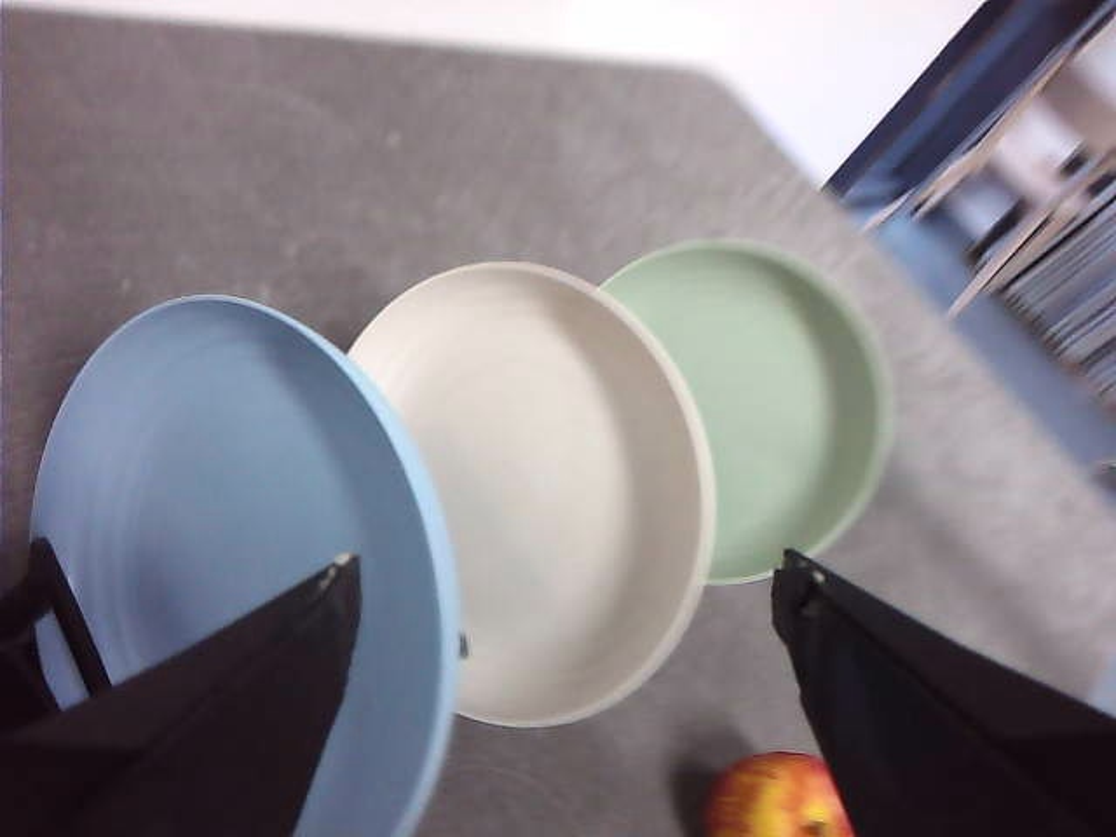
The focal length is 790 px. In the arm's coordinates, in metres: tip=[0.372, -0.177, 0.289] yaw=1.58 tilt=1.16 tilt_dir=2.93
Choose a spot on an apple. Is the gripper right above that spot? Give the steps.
Apple: pixel (776, 801)
Where the gripper would land: (372, 796)
Gap right in the picture ≈ 0.203 m
Gap up in the picture ≈ 0.048 m
Picture right, in the arm's axes = (cos(yaw), sin(yaw)) = (cos(1.58), sin(1.58)) = (-0.009, 1.000)
Picture up, in the arm's axes = (-sin(yaw), cos(yaw)) = (-1.000, -0.009)
Move = gap right * picture right + gap up * picture up = 0.203 * (-0.009, 1.000) + 0.048 * (-1.000, -0.009) = (-0.050, 0.203) m
Target = tip + move = (0.372, -0.177) + (-0.050, 0.203) = (0.322, 0.026) m
Length of the move = sqrt((-0.050)^2 + 0.203^2) = 0.209 m
Lined up (within 0.02 m)? 0.209 >= 0.02, so no
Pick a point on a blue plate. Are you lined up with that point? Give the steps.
Blue plate: pixel (211, 506)
Where the gripper would land: (372, 796)
Gap right in the picture ≈ -0.065 m
Gap up in the picture ≈ 0.108 m
Picture right, in the arm's axes = (cos(yaw), sin(yaw)) = (cos(1.58), sin(1.58)) = (-0.009, 1.000)
Picture up, in the arm's axes = (-sin(yaw), cos(yaw)) = (-1.000, -0.009)
Move = gap right * picture right + gap up * picture up = -0.065 * (-0.009, 1.000) + 0.108 * (-1.000, -0.009) = (-0.107, -0.066) m
Target = tip + move = (0.372, -0.177) + (-0.107, -0.066) = (0.265, -0.243) m
Length of the move = sqrt((-0.107)^2 + (-0.066)^2) = 0.126 m
Lined up (within 0.02 m)? 0.126 >= 0.02, so no
